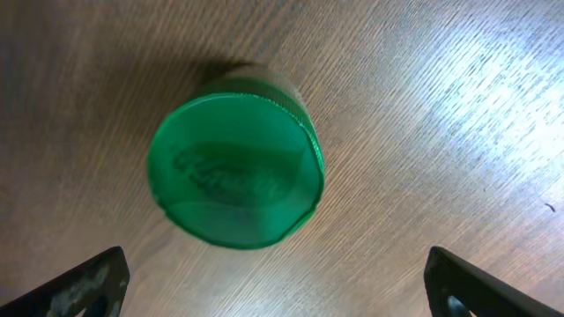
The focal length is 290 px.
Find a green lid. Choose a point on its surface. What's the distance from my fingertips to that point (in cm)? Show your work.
Where the fingertips would meet: at (278, 262), depth ~ 9.5 cm
Green lid: at (235, 159), depth ~ 10.3 cm
Forward = object depth - fingertip depth = 10.3 - 9.5 = 0.8 cm
Right of the fingertips ~ -1.6 cm
Down from the fingertips ~ -3.4 cm
Straight-line distance = sqrt(forward**2 + right**2 + down**2) = sqrt(0.8**2 + (-1.6)**2 + (-3.4)**2) = 3.8 cm
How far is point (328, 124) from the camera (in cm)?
18.5
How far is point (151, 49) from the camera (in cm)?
16.5
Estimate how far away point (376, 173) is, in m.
0.200
